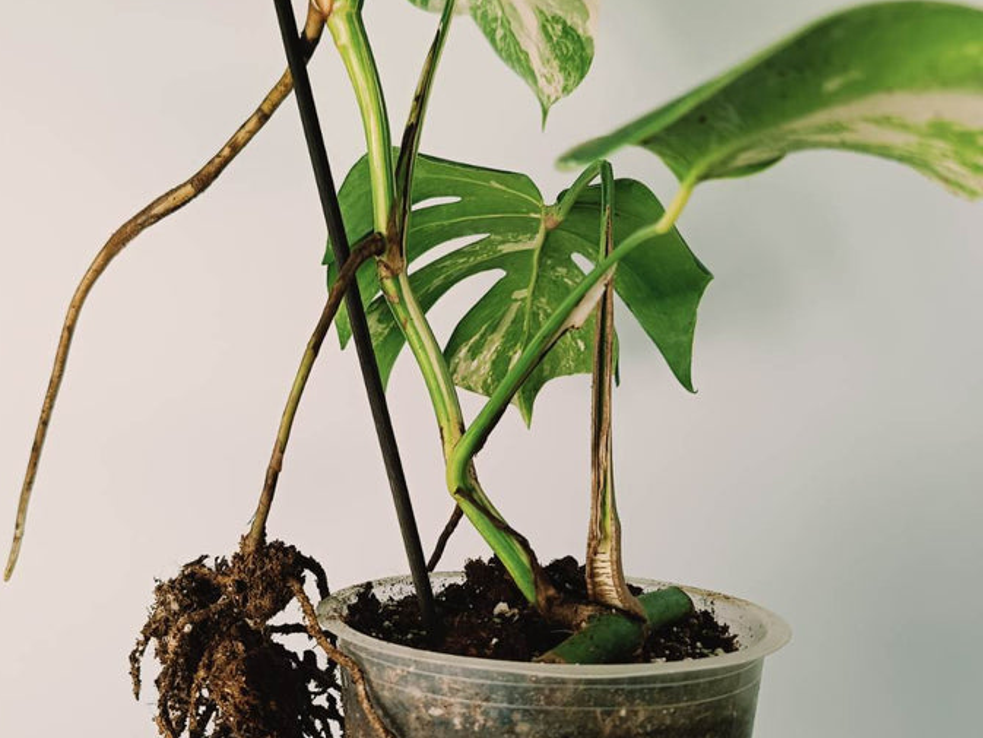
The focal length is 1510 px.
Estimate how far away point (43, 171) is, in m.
0.653
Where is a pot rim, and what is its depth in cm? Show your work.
Position in the image: (497, 668)
Endpoints: (317, 620), (785, 642)
Span in the image = sqrt((785 - 317)^2 + (642 - 620)^2) = 469 px
Real span ≈ 14.1 cm
Distance from the camera = focal length * real span / span in the image = 1510 * 14.1 / 469 = 45.4 cm
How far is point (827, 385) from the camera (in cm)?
66.1
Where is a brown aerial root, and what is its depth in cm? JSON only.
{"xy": [162, 211], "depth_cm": 45.4}
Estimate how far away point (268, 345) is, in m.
0.670
